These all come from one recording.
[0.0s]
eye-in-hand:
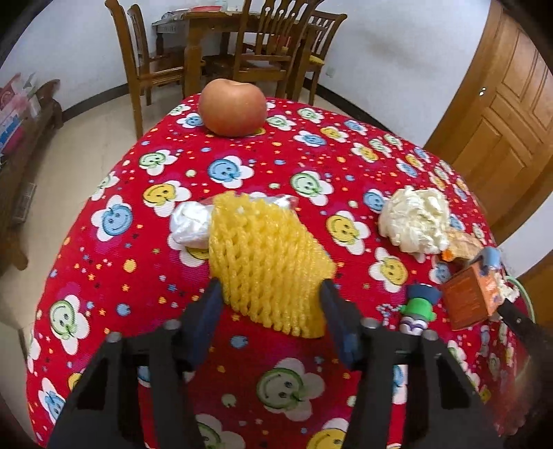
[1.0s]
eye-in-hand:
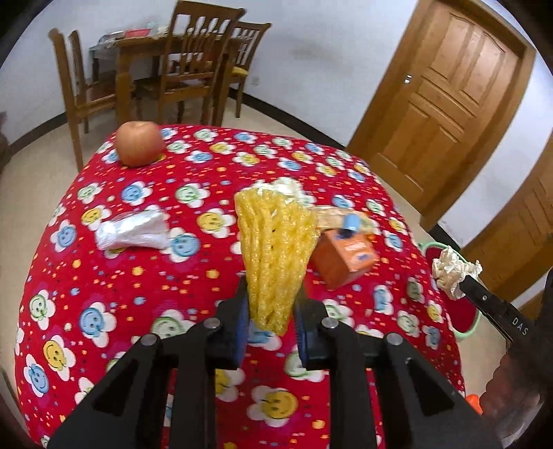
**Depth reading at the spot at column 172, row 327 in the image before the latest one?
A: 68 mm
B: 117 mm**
A

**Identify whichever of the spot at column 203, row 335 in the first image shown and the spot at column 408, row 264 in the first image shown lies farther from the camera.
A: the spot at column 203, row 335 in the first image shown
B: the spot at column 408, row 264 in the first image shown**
B

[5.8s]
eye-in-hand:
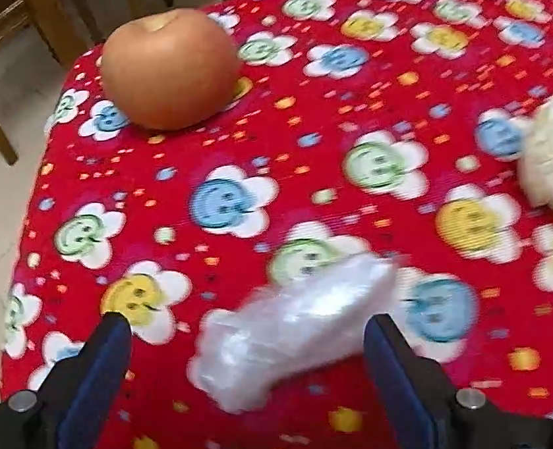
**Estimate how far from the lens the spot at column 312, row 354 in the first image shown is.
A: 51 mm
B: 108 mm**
B

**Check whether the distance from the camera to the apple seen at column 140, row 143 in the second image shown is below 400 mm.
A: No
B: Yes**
B

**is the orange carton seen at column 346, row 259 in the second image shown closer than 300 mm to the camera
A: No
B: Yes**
B

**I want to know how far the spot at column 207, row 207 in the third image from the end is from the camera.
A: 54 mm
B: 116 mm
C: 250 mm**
B

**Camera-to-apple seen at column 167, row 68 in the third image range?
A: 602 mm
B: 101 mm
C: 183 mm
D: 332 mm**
C

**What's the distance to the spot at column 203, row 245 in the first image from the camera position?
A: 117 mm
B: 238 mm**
A

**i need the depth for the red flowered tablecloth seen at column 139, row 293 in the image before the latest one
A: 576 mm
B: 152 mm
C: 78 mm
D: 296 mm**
B

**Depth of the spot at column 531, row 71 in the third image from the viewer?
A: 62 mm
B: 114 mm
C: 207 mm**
C

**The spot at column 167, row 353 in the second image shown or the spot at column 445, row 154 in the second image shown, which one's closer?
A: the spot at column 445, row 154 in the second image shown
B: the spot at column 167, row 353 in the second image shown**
B

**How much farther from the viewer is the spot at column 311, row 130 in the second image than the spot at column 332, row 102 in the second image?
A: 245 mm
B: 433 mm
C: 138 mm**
A

